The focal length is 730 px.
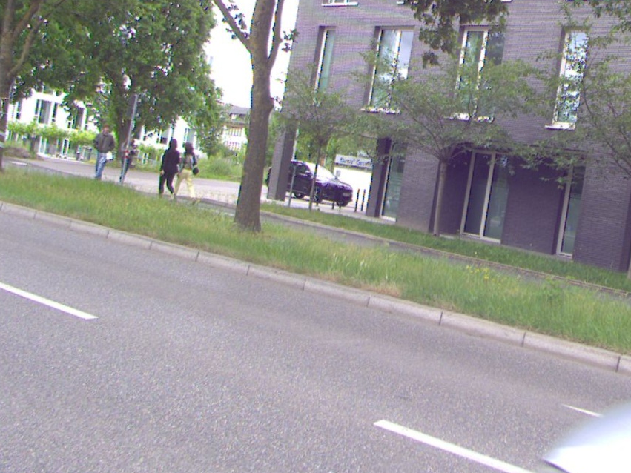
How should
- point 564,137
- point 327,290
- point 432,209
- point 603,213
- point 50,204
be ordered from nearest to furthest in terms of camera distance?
1. point 327,290
2. point 50,204
3. point 564,137
4. point 603,213
5. point 432,209

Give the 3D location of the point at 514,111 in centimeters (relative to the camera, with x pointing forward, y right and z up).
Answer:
(1720, 482, 293)

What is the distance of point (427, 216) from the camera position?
21987 mm

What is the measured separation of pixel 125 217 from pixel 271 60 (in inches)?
141

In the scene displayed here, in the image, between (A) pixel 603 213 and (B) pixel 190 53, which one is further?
(B) pixel 190 53

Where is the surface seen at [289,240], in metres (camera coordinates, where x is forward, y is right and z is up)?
(12.06, -0.37, -0.05)

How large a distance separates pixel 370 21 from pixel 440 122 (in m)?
7.87

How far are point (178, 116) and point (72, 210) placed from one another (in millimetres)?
24151

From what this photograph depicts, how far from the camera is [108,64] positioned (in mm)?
35424

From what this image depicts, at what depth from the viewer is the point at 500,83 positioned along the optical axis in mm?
16884

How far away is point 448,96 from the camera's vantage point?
18.0m

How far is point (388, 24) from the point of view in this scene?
23502 millimetres

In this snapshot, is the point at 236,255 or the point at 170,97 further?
the point at 170,97

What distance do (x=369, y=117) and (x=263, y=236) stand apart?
7.45 meters

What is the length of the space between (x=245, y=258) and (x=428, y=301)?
293cm

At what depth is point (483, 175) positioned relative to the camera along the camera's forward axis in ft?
77.2

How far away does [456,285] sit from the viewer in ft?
30.2

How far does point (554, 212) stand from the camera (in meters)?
20.4

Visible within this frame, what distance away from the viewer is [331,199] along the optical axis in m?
30.9

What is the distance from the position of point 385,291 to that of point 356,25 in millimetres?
17482

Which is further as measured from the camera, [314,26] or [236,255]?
[314,26]

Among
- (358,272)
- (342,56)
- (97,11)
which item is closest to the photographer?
(358,272)

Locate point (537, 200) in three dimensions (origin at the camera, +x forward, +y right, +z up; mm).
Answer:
(20762, 6508, 983)
